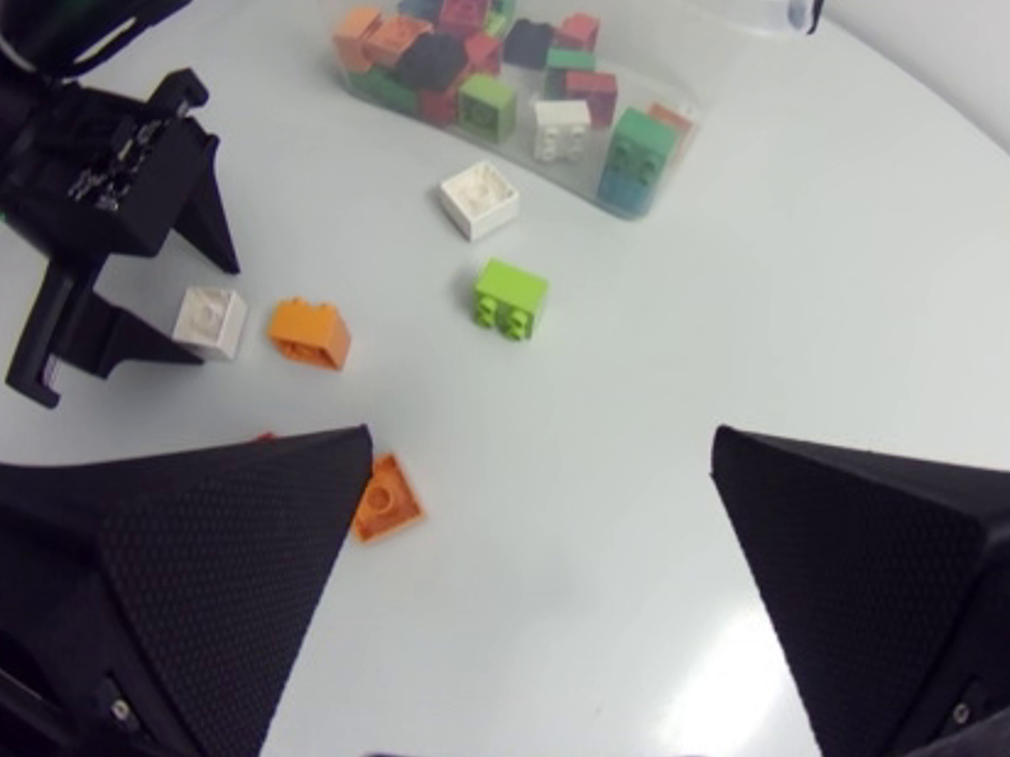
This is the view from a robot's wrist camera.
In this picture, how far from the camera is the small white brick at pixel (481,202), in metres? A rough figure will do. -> I'd say 0.30 metres.
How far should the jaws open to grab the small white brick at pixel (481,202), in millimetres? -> Best guess: 39 millimetres.
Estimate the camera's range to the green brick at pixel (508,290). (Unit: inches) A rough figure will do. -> I'd estimate 10 inches.
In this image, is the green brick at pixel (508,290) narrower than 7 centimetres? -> yes
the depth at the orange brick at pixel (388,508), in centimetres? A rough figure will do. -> I'd say 22 centimetres.
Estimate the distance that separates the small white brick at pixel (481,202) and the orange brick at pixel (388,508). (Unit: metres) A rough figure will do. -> Roughly 0.17 metres.
